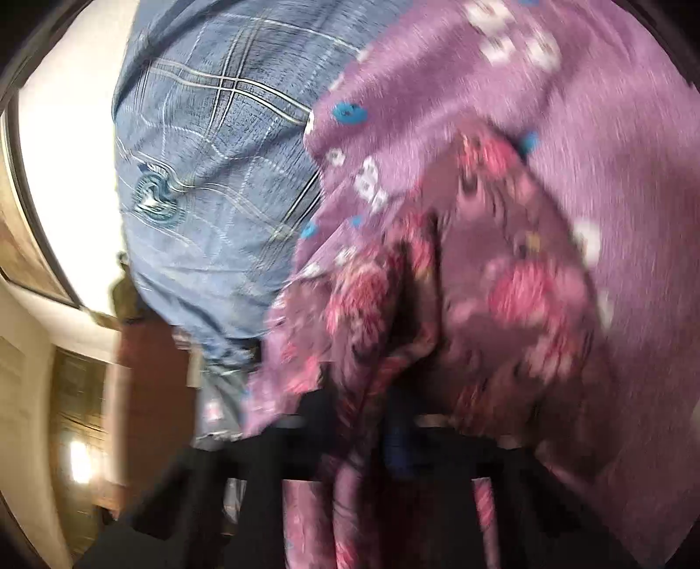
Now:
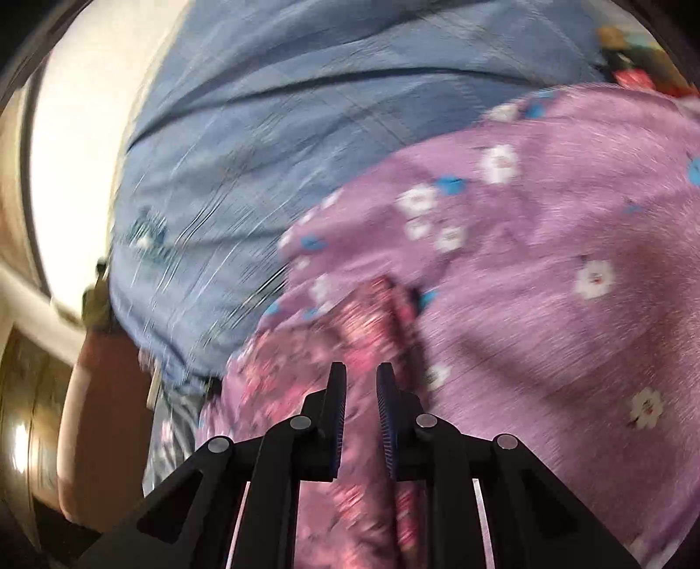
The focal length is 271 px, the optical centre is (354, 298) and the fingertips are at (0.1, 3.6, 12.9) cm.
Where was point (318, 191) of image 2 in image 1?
[343, 62]
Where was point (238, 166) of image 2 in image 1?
[235, 69]
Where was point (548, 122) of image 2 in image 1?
out of view
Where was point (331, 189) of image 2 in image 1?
[360, 48]
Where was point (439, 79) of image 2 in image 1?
out of view
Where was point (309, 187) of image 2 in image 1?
[331, 61]
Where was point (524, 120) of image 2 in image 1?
out of view
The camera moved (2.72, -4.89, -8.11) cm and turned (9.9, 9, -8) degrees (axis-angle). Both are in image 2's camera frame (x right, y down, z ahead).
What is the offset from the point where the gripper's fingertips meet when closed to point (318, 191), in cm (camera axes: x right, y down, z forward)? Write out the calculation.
In image 1: (343, 62)
Lens distortion: too large to triangulate
Depth by eye: about 26.2 cm
Right of the camera: about -3.7 cm
Down from the camera: about -11.0 cm
From the fingertips = (right, down, depth) - fingertips = (-3.7, -11.0, 26.2) - (0.1, 3.6, 12.9) = (-3.8, -14.6, 13.3) cm
Between the fingers? no
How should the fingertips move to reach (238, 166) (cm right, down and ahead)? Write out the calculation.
In image 1: (235, 69)
Lens distortion: too large to triangulate
Depth by eye: about 26.5 cm
Right of the camera: about -13.4 cm
Down from the camera: about -15.2 cm
From the fingertips = (right, down, depth) - fingertips = (-13.4, -15.2, 26.5) - (0.1, 3.6, 12.9) = (-13.5, -18.8, 13.6) cm
Between the fingers? no
